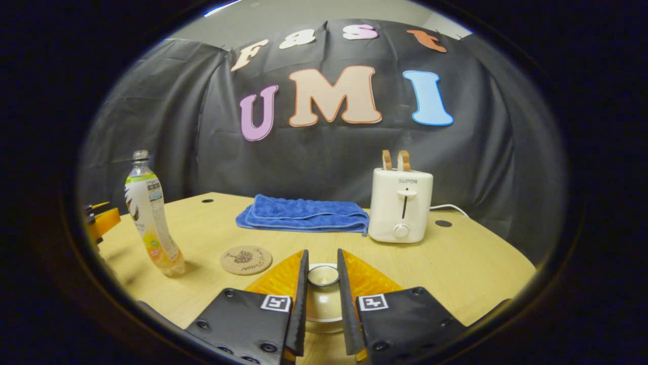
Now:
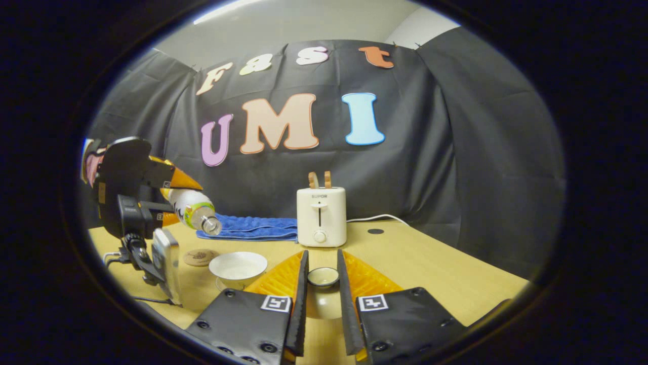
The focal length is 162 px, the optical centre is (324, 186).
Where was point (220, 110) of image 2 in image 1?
[261, 83]
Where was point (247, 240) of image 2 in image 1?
[302, 231]
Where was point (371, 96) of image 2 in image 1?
[434, 76]
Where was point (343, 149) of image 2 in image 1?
[409, 128]
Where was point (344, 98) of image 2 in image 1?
[405, 74]
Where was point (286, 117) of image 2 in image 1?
[342, 89]
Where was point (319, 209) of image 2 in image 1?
[405, 197]
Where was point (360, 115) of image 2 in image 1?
[425, 93]
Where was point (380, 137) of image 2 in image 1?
[449, 119]
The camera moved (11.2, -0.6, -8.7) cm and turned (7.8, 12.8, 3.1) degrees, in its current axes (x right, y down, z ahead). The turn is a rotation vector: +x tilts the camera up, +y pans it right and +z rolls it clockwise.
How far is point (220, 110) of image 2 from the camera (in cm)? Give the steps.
Same point in image 1: (261, 83)
Lens distortion: too large to triangulate
Depth by eye ≈ 75.6 cm
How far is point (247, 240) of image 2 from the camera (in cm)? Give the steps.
Same point in image 1: (302, 231)
Lens distortion: too large to triangulate
Depth by eye ≈ 45.0 cm
